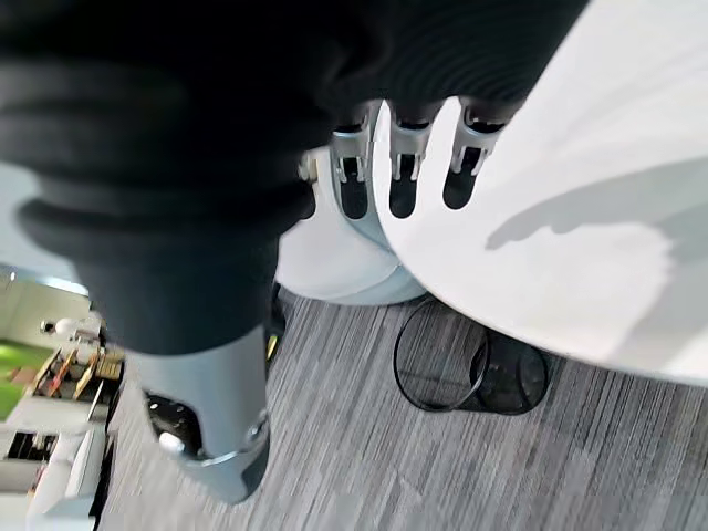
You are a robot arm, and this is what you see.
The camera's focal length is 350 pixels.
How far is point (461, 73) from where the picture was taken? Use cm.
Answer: 6.5 cm.
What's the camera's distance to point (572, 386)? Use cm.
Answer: 65.2 cm.
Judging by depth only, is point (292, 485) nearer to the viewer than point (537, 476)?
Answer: No.
